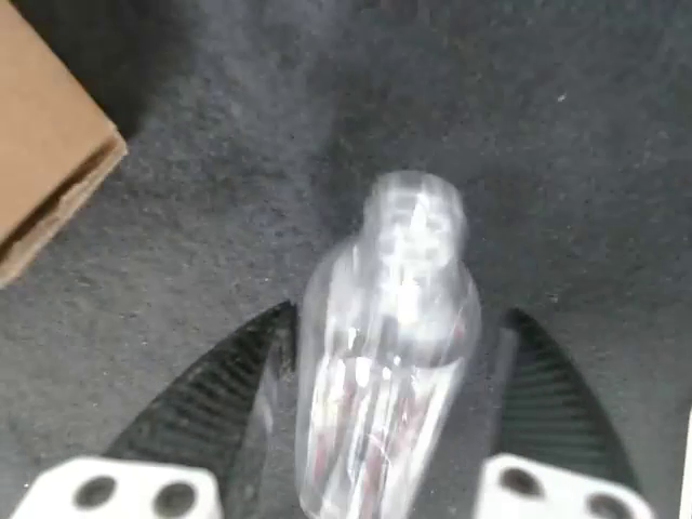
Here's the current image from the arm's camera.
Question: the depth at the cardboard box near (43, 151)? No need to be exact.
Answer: 9 centimeters

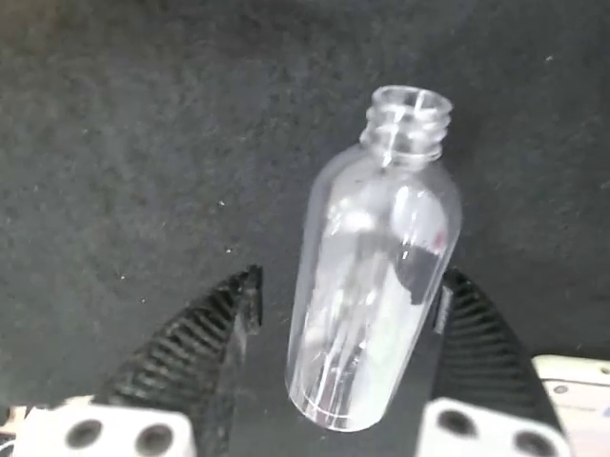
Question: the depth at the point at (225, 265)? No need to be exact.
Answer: 16 centimeters

